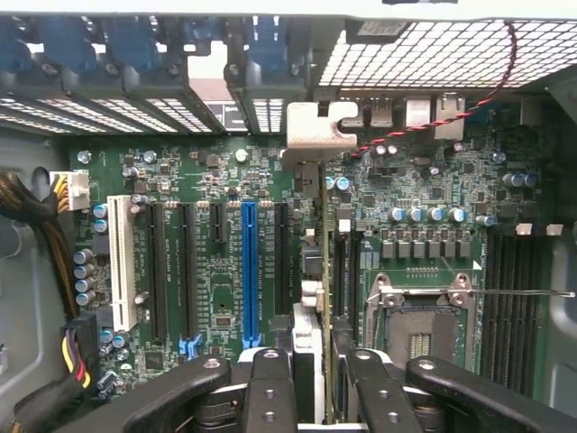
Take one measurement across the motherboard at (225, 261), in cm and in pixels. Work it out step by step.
Real span: about 27.5 cm
Opposite edges: (76, 269), (495, 247)
Span in pixels = sqrt((495 - 76)^2 + (269 - 247)^2) = 420 px
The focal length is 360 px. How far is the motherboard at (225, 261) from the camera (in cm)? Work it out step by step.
Distance from the camera = focal length * real span / span in pixels = 360 * 27.5 / 420 = 23.6 cm
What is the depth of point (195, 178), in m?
0.23
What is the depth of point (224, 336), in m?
0.24
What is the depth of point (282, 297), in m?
0.23
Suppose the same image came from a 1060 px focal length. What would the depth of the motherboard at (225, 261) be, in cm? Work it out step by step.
Distance from the camera = focal length * real span / span in pixels = 1060 * 27.5 / 420 = 69.4 cm
